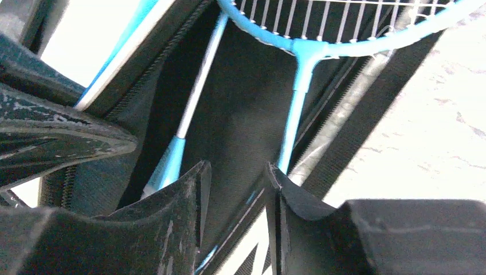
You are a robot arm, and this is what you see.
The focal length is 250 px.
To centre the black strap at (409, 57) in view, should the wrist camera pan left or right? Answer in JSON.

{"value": "right"}

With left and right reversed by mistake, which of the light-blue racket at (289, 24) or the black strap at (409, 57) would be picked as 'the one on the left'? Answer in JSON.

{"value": "the black strap"}

